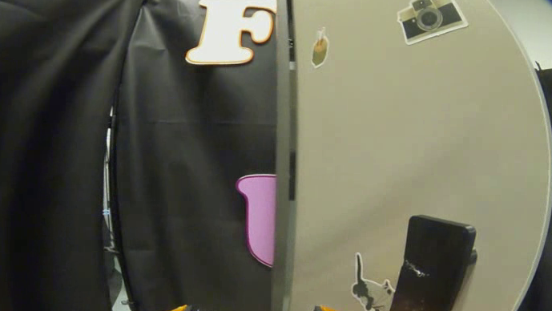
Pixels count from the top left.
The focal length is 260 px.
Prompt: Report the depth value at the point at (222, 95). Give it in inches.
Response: 25.0 inches

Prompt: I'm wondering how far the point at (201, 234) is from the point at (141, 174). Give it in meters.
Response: 0.238 meters

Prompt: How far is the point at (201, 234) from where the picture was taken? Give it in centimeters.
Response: 61.8 centimeters

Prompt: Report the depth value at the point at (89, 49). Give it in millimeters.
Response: 463 millimeters

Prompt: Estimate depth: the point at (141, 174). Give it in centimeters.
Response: 58.2 centimeters

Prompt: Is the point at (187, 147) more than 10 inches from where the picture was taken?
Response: yep

